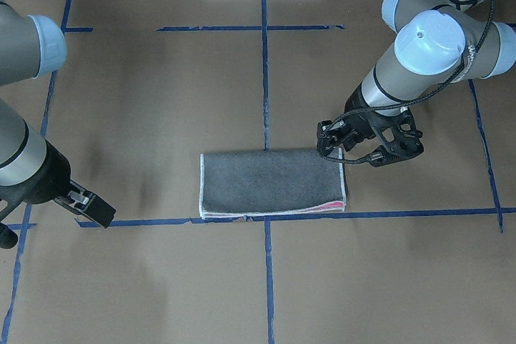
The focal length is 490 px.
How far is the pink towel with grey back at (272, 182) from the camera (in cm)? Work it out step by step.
Edges: (199, 185), (344, 180)
Physical size ≈ 24.9 cm
Apparent size = √((344 − 199)² + (185 − 180)²) = 145 px
Distance = focal length × physical size ÷ apparent size = 490 × 24.9 ÷ 145 = 84.1 cm
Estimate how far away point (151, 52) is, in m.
0.961
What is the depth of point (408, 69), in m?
0.624
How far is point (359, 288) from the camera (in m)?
0.792
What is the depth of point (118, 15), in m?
0.991
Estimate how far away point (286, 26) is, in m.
1.004
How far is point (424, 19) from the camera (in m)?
0.599
